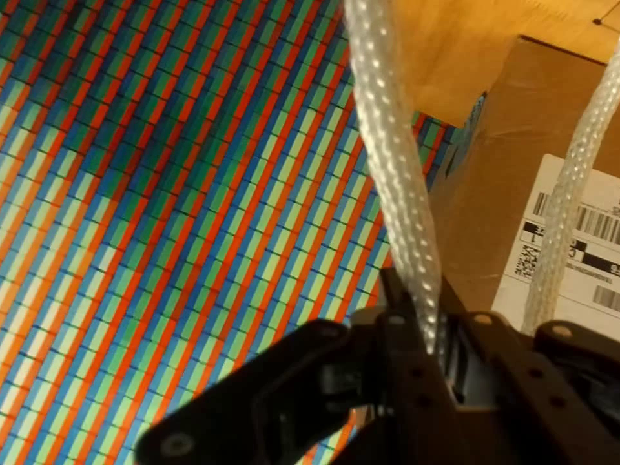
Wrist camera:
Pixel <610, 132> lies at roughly 324 mm from the camera.
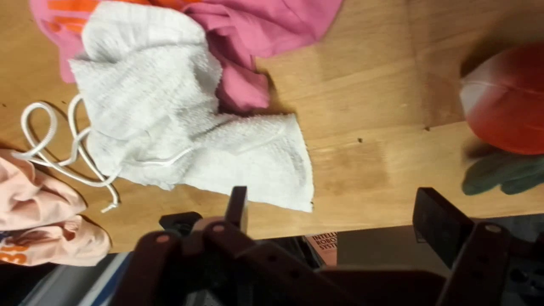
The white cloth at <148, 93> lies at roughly 281 mm from the camera.
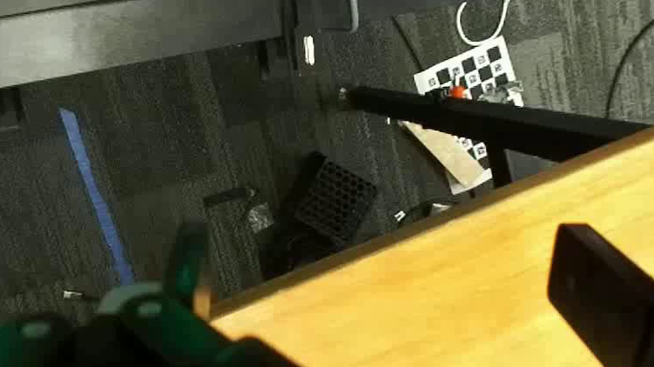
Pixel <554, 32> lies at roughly 1570 mm from the camera.
